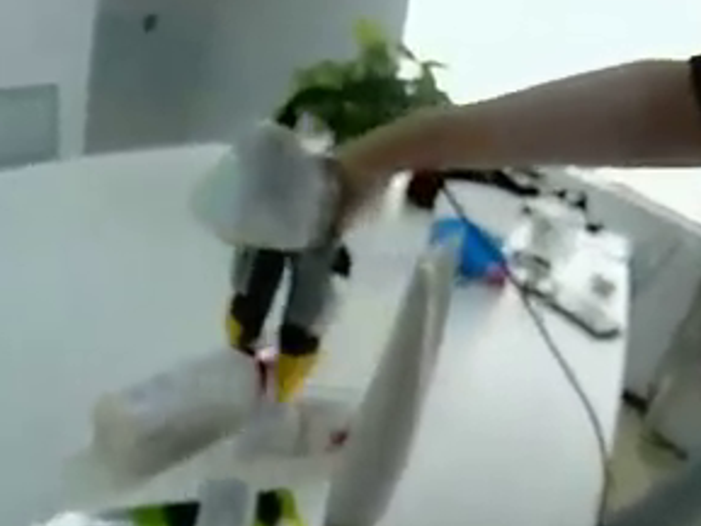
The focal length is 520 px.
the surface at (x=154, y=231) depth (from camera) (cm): 67.6
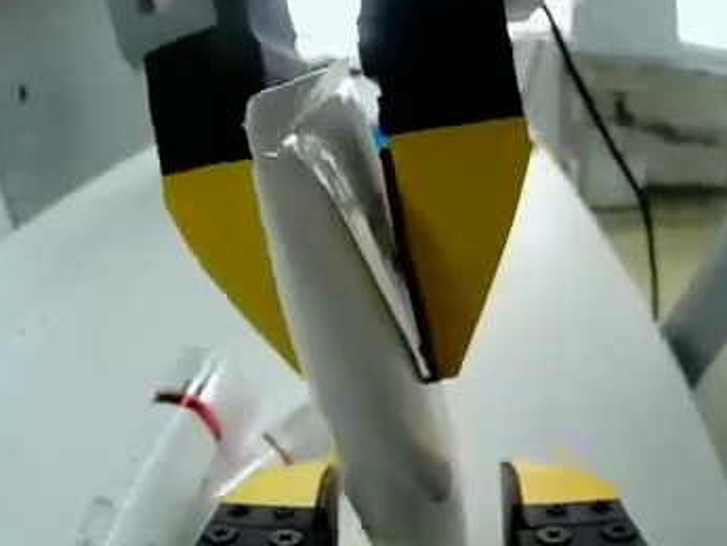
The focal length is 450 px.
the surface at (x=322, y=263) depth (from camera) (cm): 6.4
